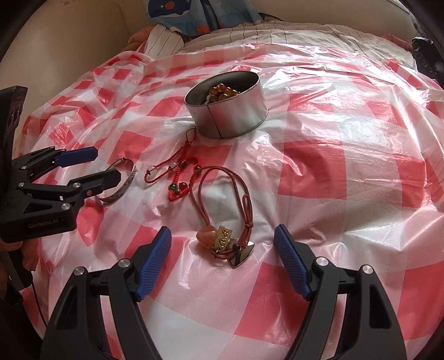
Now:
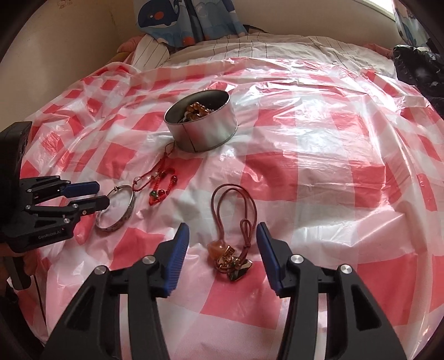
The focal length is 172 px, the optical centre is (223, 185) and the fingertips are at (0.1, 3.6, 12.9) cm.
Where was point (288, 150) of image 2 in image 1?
[331, 138]
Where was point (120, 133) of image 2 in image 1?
[134, 120]
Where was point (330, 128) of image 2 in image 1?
[369, 116]
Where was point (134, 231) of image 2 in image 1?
[149, 232]
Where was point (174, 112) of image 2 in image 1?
[194, 96]
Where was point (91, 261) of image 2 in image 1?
[97, 263]
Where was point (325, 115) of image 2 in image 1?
[361, 102]
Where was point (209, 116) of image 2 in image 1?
[238, 97]
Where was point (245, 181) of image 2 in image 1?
[286, 175]
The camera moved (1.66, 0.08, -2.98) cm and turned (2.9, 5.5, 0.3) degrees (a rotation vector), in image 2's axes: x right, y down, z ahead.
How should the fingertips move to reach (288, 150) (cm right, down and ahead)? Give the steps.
Same point in image 1: (331, 138)
Lens distortion: too large to triangulate
Estimated depth ≈ 17.2 cm
Right of the camera ≈ 7.0 cm
Down from the camera ≈ -3.8 cm
Offset = (right, down, depth) - fingertips = (7.0, -3.8, 17.2) - (0.1, 3.6, 12.9) = (6.9, -7.4, 4.3) cm
Would the fingertips close on that exact spot? no
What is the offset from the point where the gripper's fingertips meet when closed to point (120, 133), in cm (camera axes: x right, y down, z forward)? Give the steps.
Same point in image 1: (134, 120)
Lens distortion: too large to triangulate
Estimated depth ≈ 25.3 cm
Right of the camera ≈ -18.0 cm
Down from the camera ≈ -9.3 cm
Offset = (right, down, depth) - fingertips = (-18.0, -9.3, 25.3) - (0.1, 3.6, 12.9) = (-18.1, -12.9, 12.4) cm
Would the fingertips close on that exact spot? no
